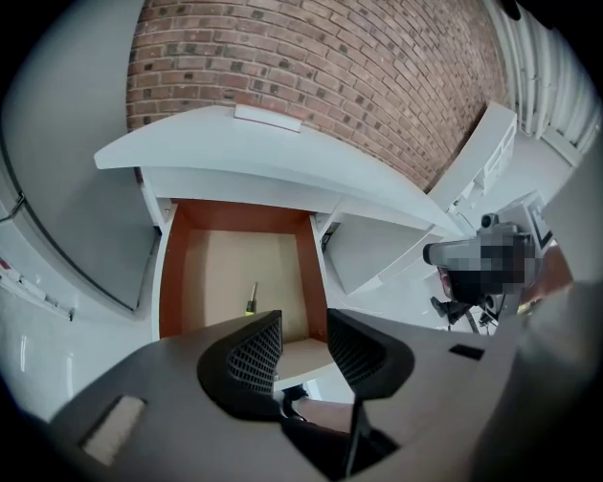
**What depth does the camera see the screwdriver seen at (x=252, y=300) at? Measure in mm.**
~289 millimeters.

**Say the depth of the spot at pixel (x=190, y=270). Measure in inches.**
~10.5 inches.

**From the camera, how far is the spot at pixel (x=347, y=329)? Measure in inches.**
~2.9 inches.

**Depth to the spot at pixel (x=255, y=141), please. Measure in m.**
~0.166 meters.

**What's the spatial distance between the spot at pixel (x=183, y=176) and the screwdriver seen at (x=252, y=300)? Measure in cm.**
~26.0 centimeters.

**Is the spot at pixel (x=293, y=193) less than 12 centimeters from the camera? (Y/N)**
N.

